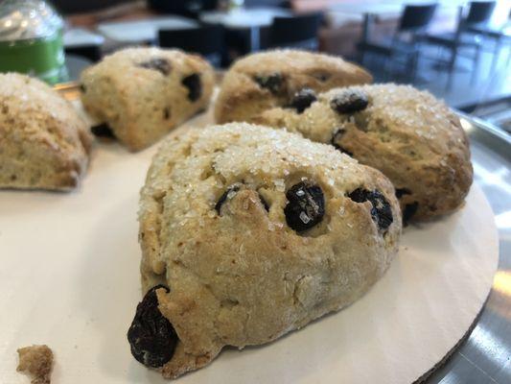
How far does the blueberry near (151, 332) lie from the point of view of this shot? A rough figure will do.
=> Relative to the camera, the blueberry near (151, 332) sits at a depth of 183 millimetres.
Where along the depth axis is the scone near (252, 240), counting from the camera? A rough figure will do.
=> The camera is separated from the scone near (252, 240) by 186 millimetres.
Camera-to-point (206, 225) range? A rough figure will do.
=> The picture puts point (206, 225) at a depth of 189 millimetres.
